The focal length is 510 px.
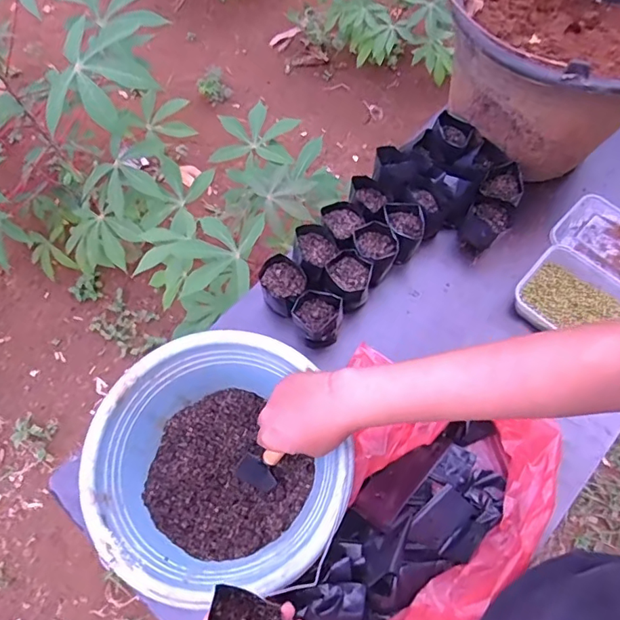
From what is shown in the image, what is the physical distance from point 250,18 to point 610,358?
6.647ft

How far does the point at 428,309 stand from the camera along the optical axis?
72.3cm

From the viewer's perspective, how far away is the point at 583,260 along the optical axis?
0.713 meters

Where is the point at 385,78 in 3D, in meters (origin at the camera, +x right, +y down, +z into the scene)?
(0.265, -0.806, 1.791)

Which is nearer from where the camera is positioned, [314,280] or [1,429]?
[314,280]

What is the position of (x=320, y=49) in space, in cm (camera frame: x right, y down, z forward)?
(3.8, -93.4, 185.6)

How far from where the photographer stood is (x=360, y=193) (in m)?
0.738

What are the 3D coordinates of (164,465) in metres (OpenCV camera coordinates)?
(-0.164, 0.176, 0.579)

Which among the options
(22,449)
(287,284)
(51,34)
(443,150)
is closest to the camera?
(287,284)

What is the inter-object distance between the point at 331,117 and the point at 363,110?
114mm

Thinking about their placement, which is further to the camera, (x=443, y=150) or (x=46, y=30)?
(x=46, y=30)

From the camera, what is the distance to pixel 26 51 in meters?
1.854

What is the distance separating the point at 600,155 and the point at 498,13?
295 mm

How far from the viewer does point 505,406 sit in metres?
0.400

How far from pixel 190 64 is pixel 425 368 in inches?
71.94

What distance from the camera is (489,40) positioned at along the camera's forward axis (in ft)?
2.015

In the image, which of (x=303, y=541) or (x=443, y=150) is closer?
(x=303, y=541)

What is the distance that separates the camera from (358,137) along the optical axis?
1.726 m

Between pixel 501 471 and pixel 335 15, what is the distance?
1569 mm

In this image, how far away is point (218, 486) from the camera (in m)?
0.583

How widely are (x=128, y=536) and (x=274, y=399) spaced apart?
0.189 meters

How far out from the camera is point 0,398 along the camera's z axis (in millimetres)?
1400

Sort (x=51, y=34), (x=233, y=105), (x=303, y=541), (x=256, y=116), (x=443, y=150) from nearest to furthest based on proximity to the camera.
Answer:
(x=303, y=541)
(x=443, y=150)
(x=256, y=116)
(x=233, y=105)
(x=51, y=34)
